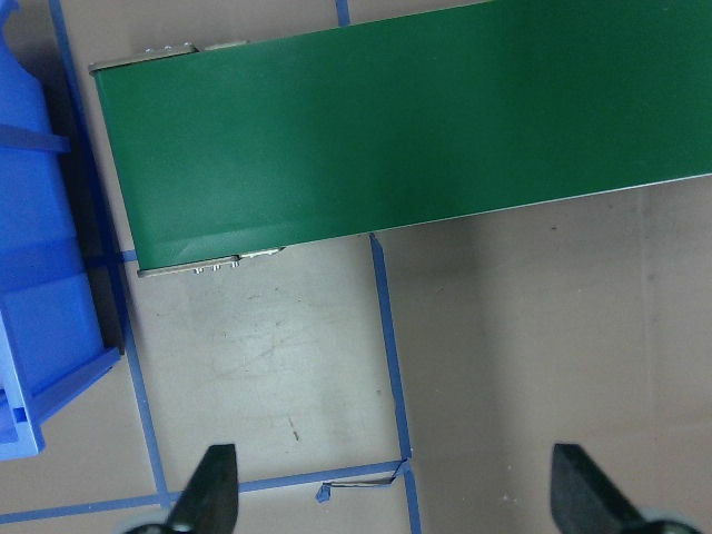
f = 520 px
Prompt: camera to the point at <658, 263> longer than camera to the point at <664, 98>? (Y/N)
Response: Y

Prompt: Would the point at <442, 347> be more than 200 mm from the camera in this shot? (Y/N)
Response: Y

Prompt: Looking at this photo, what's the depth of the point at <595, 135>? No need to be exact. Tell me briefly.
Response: Along the camera's viewing axis, the point at <595, 135> is 384 mm out.

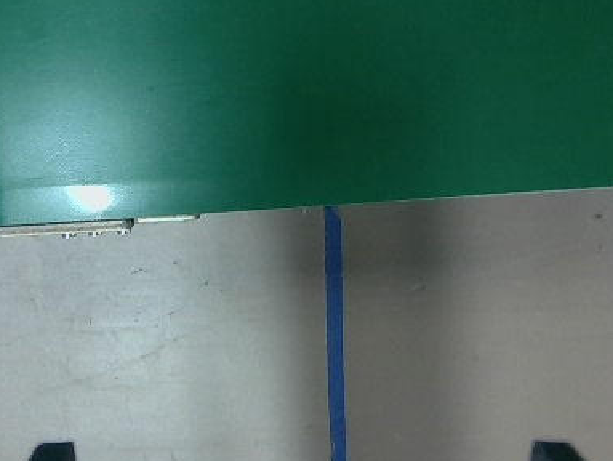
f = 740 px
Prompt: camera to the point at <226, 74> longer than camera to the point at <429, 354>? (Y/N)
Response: N

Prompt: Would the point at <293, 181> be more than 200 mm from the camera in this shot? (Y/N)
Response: Y

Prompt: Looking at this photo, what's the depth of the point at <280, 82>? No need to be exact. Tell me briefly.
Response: Along the camera's viewing axis, the point at <280, 82> is 361 mm out.

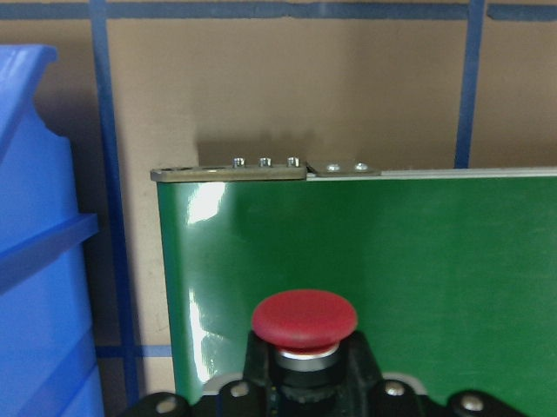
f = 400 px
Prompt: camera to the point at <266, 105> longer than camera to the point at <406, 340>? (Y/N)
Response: Y

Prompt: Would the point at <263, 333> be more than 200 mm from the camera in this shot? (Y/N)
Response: N

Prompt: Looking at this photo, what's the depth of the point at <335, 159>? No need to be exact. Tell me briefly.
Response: Along the camera's viewing axis, the point at <335, 159> is 276 mm out.

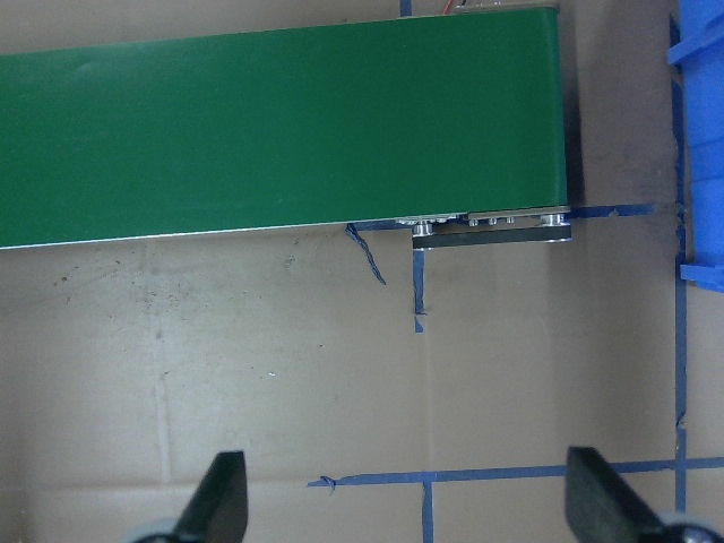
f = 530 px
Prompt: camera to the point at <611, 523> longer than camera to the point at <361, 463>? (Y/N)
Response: N

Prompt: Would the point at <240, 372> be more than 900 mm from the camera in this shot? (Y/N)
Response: N

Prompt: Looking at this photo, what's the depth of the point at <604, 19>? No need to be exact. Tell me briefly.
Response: Along the camera's viewing axis, the point at <604, 19> is 465 mm out.

